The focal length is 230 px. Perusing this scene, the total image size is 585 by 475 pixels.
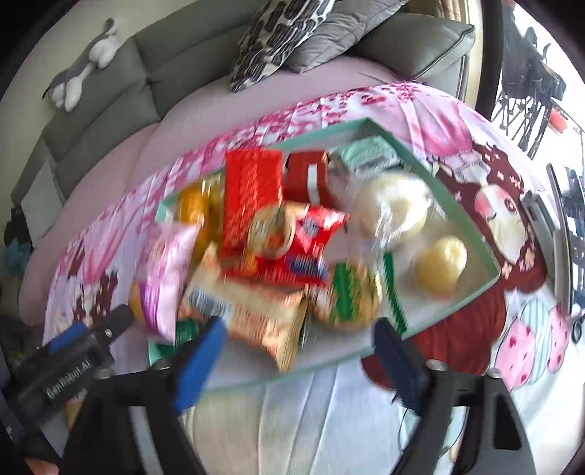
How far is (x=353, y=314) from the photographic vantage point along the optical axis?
0.465 feet

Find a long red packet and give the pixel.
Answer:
(251,197)

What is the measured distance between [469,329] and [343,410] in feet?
0.378

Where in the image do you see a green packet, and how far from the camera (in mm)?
[369,155], 197 mm

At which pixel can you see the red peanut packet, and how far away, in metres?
(296, 244), 0.130 metres

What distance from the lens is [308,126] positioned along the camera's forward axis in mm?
292

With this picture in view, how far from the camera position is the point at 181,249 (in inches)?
6.32

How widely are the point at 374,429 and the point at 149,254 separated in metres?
0.216

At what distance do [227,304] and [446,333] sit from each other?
6.45 inches

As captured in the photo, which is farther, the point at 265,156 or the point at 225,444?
the point at 265,156

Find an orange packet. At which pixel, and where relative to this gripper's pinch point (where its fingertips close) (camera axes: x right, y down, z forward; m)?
[193,208], offset (-0.100, -0.084, 0.068)

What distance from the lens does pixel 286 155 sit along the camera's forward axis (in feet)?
0.819

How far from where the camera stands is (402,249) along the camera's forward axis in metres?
0.175

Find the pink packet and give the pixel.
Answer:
(168,270)

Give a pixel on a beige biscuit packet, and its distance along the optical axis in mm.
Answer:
(252,314), 143 mm

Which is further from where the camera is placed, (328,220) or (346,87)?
(346,87)

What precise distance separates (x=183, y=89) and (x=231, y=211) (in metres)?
0.866

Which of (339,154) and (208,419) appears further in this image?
(339,154)

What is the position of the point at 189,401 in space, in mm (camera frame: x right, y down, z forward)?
(-39, 52, 63)

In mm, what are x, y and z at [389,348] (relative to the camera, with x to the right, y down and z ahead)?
(39, 38, 84)

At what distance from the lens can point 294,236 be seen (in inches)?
5.12

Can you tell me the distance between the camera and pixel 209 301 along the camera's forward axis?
14.6 cm

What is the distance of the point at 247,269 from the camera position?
13.9 cm
